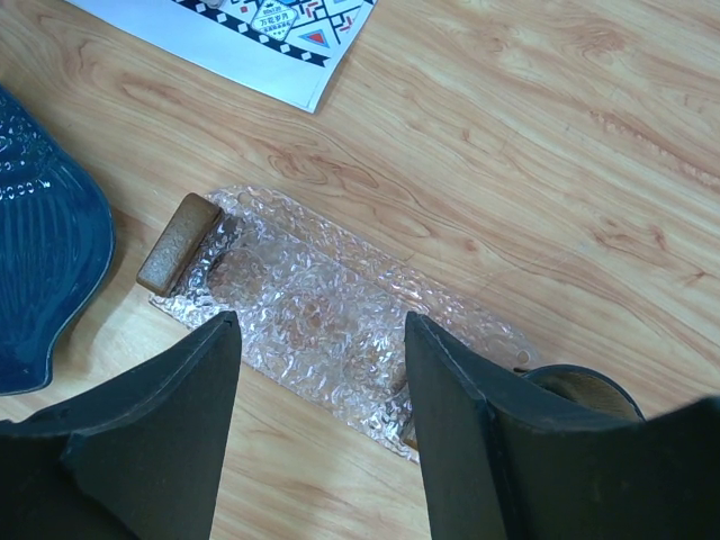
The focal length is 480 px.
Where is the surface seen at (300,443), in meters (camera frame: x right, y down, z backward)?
(-0.041, 0.121, -0.333)

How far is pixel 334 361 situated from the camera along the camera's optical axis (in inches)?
13.31

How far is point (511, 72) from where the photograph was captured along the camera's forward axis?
37.4cm

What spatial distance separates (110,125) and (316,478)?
0.969 ft

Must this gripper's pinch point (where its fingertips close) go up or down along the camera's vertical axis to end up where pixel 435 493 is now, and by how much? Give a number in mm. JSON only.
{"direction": "down", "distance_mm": 33}

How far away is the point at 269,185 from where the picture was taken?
34.9 centimetres

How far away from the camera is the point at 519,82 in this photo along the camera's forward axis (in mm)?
374

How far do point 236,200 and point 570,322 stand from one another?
0.256 m

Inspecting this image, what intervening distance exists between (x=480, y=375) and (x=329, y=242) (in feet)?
0.848

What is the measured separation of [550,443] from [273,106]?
0.343 meters

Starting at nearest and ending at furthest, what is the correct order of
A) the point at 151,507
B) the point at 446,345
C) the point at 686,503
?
the point at 686,503 → the point at 151,507 → the point at 446,345

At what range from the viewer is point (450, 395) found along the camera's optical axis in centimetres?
9.5

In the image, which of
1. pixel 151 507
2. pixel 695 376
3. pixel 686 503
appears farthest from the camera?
pixel 695 376

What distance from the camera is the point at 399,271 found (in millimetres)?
350

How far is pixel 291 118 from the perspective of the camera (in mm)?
355

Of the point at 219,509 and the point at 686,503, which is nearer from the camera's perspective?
the point at 686,503

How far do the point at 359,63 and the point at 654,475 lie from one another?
0.366 metres

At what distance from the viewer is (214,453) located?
4.50 inches

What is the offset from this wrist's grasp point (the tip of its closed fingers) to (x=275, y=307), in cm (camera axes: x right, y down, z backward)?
(-4.2, 0.9, -18.6)

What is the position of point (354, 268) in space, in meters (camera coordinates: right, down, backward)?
(-0.004, -0.001, -0.347)

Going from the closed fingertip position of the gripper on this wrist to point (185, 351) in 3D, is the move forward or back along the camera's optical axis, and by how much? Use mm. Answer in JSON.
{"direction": "back", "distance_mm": 42}

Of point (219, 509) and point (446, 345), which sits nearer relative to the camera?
point (446, 345)

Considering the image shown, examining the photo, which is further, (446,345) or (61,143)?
(61,143)

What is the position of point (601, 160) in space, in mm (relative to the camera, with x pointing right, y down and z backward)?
(179, -82, -374)

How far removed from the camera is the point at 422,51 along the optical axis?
0.370 metres

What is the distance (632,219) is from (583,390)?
0.574 feet

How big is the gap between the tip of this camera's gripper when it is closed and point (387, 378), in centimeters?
20.4
